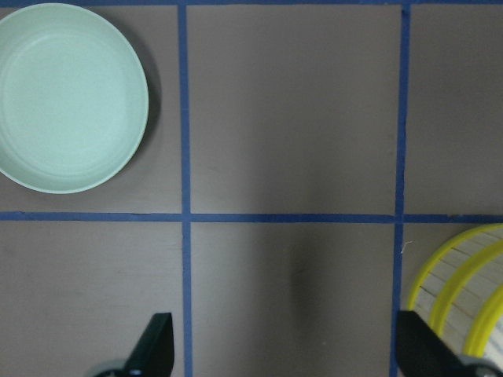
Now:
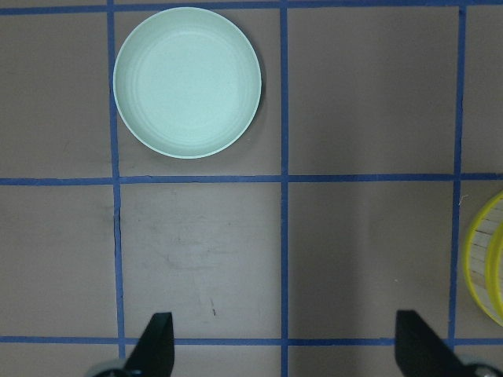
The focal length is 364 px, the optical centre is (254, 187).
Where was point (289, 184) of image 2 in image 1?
[192, 224]
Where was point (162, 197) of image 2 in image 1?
[36, 238]
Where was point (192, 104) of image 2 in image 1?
[71, 124]
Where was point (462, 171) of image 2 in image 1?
[405, 212]
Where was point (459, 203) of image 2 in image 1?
[401, 251]
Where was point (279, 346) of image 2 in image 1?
out of view
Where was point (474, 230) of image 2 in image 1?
[418, 286]
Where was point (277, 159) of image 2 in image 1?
[177, 194]
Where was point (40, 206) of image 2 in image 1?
out of view
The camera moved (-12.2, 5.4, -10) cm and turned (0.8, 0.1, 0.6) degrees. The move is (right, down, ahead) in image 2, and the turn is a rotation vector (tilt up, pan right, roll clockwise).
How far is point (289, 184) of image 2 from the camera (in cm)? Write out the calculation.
Same point in image 1: (192, 224)
Lens distortion: small
Corrected for the turn = (192, 224) rotated by (-0.8, -0.1, -0.6) degrees = (192, 230)
Parallax in x = 192 − 289 = -97 px
Pixels from centre = 192 − 254 = -62 px
Depth = (focal length × move right − pixels from centre × move ahead) / parallax = (364 × (-12.2) − (-62) × (-10)) / (-97) = (-4440.8 − 620) / (-97) = -5060.8 / (-97) = 52.2 cm
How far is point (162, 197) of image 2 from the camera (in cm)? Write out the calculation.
Same point in image 1: (36, 238)
Lens distortion: small
Corrected for the turn = (36, 238) rotated by (-0.8, -0.1, -0.6) degrees = (35, 246)
Parallax in x = 35 − 162 = -127 px
Pixels from centre = 35 − 254 = -219 px
Depth = (focal length × move right − pixels from centre × move ahead) / parallax = (364 × (-12.2) − (-219) × (-10)) / (-127) = (-4440.8 − 2190) / (-127) = -6630.8 / (-127) = 52.2 cm
